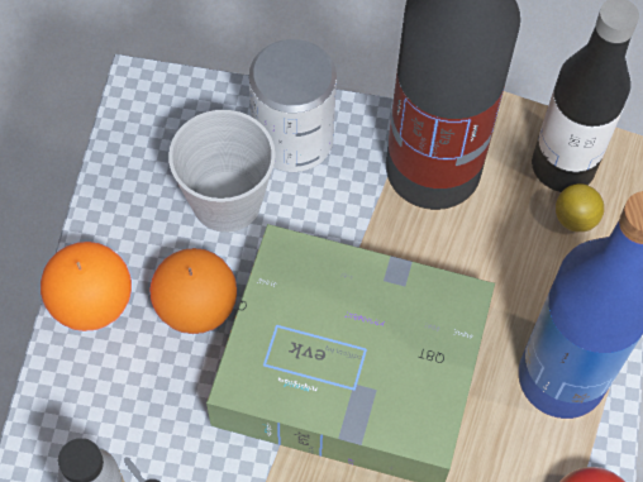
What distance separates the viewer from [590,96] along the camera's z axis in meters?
1.048

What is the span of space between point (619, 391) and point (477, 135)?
24.8 centimetres

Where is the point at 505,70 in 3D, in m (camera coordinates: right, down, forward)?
(0.142, -0.132, 1.003)

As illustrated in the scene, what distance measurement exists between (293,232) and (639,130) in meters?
1.284

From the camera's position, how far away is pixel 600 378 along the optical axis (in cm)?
100.4

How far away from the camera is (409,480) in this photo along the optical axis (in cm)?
105.9

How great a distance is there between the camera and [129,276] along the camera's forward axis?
3.591 feet

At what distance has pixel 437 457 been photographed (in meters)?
1.009

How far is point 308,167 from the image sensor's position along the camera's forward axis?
3.869 feet

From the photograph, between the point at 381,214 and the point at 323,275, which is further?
the point at 381,214

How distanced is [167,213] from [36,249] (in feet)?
3.272

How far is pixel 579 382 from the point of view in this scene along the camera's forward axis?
1.009 metres

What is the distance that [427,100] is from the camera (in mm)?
1019

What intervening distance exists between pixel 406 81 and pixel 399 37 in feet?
4.278

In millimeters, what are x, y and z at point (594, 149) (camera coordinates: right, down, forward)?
(234, -78, 1115)
